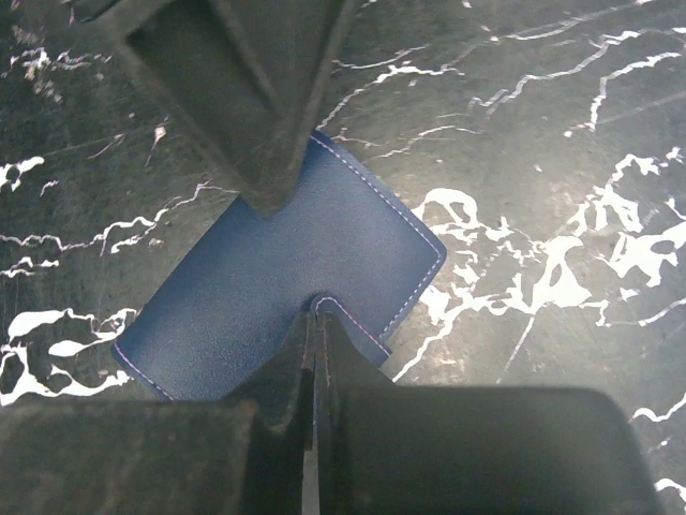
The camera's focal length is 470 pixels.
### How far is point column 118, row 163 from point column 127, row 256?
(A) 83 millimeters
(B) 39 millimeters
(B)

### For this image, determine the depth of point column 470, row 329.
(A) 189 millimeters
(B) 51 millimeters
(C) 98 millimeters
(A)

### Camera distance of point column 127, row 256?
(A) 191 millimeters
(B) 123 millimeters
(A)

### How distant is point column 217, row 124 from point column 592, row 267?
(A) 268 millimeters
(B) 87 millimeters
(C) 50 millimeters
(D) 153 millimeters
(D)

